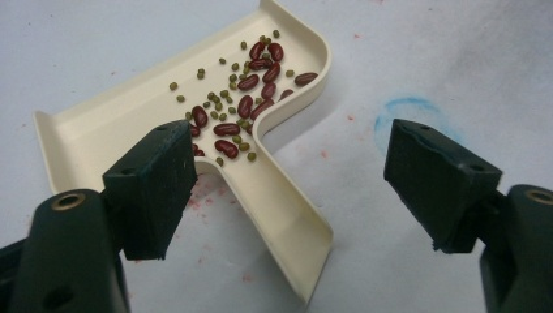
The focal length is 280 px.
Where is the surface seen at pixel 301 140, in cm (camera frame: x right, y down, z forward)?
(1.5, -1.0, 16.4)

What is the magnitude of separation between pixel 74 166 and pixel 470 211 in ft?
0.659

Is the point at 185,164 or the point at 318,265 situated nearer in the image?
the point at 185,164

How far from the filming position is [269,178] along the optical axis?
0.155 metres

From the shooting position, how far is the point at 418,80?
17.7 cm

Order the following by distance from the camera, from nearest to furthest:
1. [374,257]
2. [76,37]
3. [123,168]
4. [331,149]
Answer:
[123,168]
[374,257]
[331,149]
[76,37]

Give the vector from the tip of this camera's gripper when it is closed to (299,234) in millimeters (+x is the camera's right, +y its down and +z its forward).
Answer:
(6, 43, 31)

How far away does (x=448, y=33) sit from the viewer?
19.3cm

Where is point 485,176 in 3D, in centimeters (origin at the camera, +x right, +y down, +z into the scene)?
(5.2, 0.5, 7.0)

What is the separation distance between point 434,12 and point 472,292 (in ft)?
0.614

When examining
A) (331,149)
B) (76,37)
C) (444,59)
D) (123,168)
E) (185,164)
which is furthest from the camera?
(76,37)

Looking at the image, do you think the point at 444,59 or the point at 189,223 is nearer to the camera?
the point at 189,223

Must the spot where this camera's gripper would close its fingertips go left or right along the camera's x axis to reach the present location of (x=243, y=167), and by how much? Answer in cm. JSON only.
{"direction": "left", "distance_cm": 2.4}

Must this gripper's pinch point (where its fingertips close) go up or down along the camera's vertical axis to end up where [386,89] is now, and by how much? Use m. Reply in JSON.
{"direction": "up", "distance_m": 0.037}

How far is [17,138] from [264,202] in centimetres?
17.7

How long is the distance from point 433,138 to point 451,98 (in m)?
0.102

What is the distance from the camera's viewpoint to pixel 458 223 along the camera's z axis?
0.248 ft

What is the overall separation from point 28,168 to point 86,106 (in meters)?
0.052

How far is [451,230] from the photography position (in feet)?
0.254

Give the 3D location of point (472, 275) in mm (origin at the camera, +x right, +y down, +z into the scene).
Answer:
(85, 52, 122)

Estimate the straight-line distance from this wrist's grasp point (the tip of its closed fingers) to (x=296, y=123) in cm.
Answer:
6.5

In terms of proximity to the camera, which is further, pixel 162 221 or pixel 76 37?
pixel 76 37

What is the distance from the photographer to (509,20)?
193 mm

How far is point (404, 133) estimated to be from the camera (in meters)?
0.095

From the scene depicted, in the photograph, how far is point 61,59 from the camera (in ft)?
0.742

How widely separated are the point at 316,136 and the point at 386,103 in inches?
1.90

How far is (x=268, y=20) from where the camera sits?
0.219 meters
